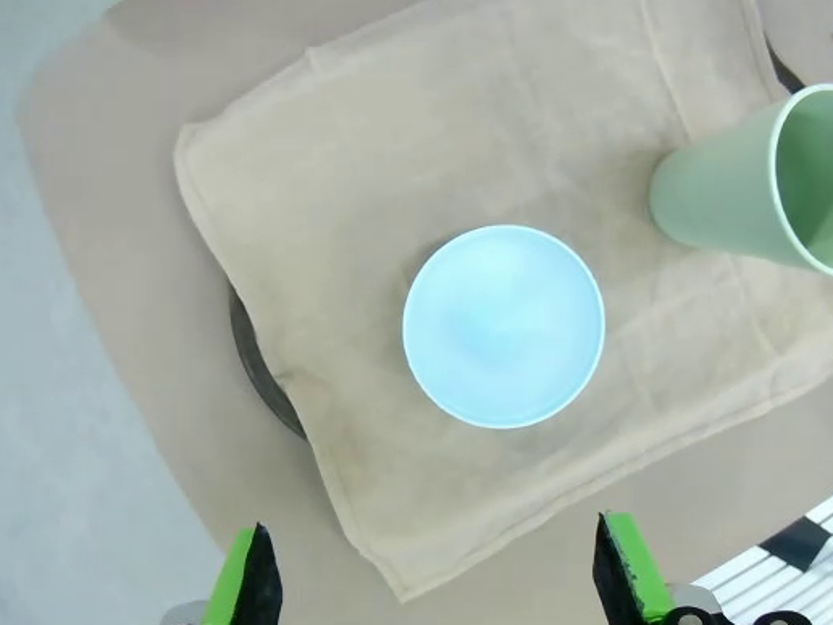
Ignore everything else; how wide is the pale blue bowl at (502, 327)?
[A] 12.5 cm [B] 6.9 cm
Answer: A
